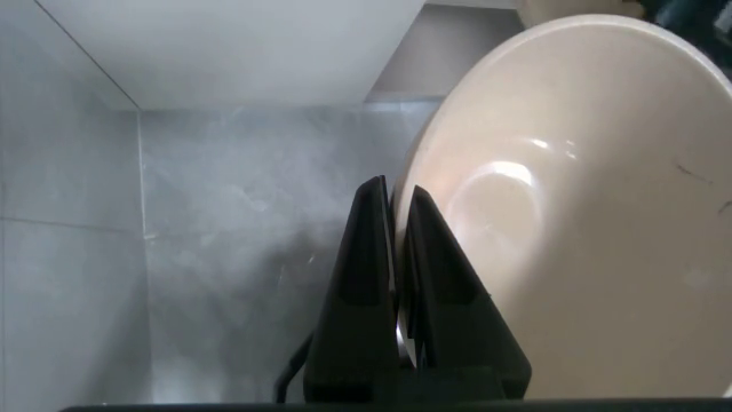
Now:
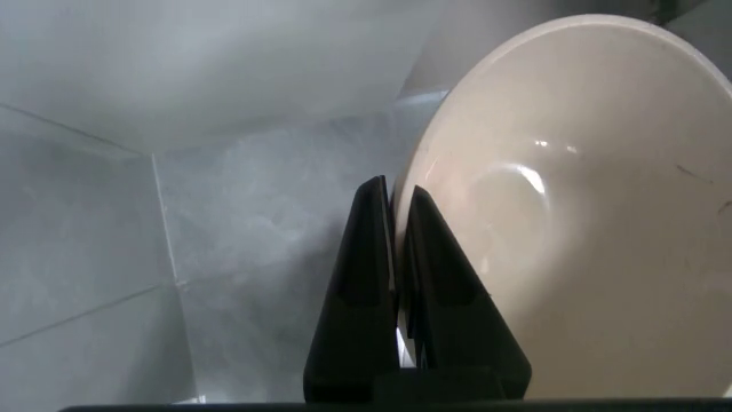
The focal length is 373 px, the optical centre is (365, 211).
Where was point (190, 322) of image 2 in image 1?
[153, 275]
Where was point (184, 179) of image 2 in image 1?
[166, 142]
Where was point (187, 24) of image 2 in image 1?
out of view
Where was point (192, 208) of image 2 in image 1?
[170, 170]
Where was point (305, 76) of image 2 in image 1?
[306, 56]
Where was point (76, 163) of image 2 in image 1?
[86, 99]
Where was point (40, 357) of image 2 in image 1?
[48, 250]
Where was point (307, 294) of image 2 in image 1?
[267, 260]
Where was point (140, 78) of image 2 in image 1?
[182, 29]
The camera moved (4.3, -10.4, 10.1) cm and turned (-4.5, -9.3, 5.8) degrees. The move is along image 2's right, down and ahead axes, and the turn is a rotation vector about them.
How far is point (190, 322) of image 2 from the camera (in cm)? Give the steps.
Same point in image 1: (153, 275)
Lens distortion: small
Without the rotation = (153, 275) rotated by (4.5, 9.3, -5.8) degrees = (234, 258)
Parallax in y = 258 - 322 = -64 px
Pixels from centre = 258 - 211 = 47 px
Depth = (focal length × move down - pixels from centre × move ahead) / parallax = (373 × (-10.4) - 47 × 10.1) / (-64) = (-3879.2 - 474.7) / (-64) = -4353.9 / (-64) = 68.0 cm
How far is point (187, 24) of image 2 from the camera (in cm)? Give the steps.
Same point in image 1: out of view, so can't triangulate
Depth by eye ≈ 27.2 cm
